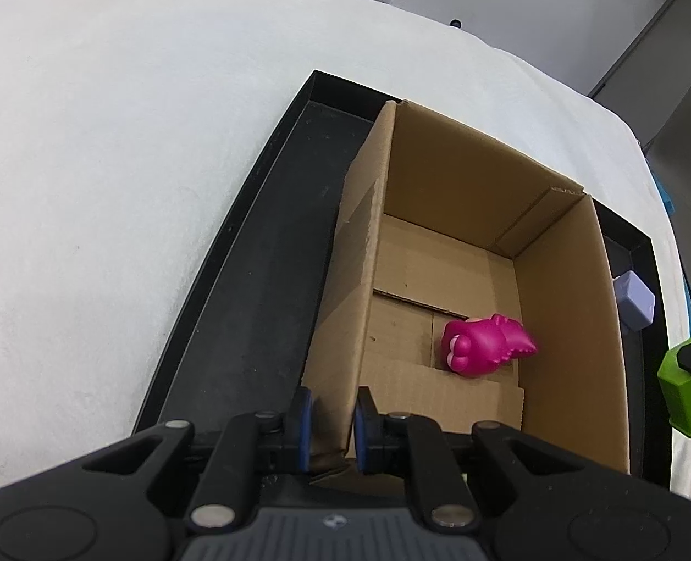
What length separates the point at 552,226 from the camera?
0.811ft

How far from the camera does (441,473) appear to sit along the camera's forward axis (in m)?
0.07

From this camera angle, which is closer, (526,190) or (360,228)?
(360,228)

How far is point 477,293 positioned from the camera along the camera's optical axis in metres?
0.26

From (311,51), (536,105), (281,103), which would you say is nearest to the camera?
(281,103)

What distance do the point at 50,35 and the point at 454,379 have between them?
494 mm

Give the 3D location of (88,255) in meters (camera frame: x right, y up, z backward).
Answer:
(-0.153, 0.016, -0.210)

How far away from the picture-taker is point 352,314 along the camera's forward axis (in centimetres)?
15.1

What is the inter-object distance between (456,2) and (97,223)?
4.540 feet

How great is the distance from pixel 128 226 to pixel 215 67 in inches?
6.99

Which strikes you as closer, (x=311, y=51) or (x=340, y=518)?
(x=340, y=518)

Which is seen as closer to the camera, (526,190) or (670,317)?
(526,190)

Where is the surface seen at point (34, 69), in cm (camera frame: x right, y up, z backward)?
(-28.9, 20.5, -26.5)

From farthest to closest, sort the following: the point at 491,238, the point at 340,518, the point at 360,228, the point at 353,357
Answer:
the point at 491,238 > the point at 360,228 > the point at 353,357 > the point at 340,518

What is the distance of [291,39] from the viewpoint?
36.0cm

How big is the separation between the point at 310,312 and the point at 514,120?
33.1cm

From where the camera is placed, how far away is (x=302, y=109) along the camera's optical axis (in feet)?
1.02

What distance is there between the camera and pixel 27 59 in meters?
0.27

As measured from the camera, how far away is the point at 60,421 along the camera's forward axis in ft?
0.54

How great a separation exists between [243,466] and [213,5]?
0.47m

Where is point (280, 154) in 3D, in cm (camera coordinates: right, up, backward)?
(-4.6, 9.1, -28.4)

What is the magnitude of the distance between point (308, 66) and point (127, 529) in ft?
1.25
